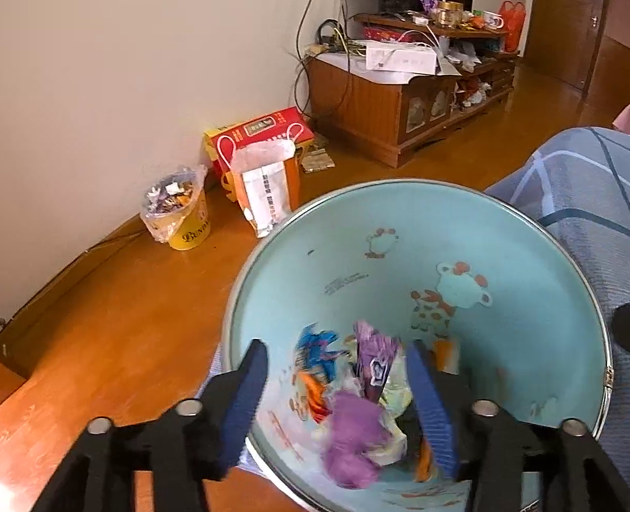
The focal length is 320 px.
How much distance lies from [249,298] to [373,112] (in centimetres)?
112.1

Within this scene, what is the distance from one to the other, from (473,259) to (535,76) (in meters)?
3.646

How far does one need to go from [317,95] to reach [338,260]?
1.221 metres

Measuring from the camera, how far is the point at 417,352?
0.103 m

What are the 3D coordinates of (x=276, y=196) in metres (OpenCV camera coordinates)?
(-0.114, -0.175, 0.934)

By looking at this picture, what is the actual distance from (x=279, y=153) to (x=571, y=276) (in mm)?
874

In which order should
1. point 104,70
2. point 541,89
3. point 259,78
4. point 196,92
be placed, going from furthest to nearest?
point 541,89, point 259,78, point 196,92, point 104,70

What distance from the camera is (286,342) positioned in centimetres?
22.7

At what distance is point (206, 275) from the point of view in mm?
934

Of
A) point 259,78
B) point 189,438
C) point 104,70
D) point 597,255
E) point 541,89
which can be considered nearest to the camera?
point 189,438

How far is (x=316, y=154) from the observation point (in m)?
1.298

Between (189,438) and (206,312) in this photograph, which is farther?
(206,312)

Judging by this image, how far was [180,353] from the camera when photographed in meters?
0.779

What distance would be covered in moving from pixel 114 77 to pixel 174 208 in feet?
1.591

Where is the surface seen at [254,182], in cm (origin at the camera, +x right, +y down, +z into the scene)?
(-17.1, -20.8, 87.9)

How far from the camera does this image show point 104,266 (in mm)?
992

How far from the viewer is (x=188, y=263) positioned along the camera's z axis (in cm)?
96.8

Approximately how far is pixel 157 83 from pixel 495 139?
61.47 inches

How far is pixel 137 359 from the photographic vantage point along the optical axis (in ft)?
2.522

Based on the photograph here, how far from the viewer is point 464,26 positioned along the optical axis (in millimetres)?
1029

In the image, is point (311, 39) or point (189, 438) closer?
point (189, 438)

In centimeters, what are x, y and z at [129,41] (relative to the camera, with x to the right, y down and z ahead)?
(-58.3, -66.0, 69.6)

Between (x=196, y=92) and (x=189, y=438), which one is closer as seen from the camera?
(x=189, y=438)
